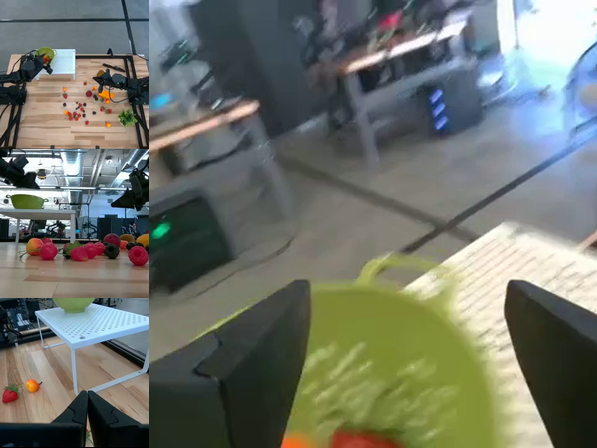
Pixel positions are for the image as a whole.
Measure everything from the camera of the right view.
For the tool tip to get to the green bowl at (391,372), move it zero centimetres left, seven centimetres down and five centimetres forward.
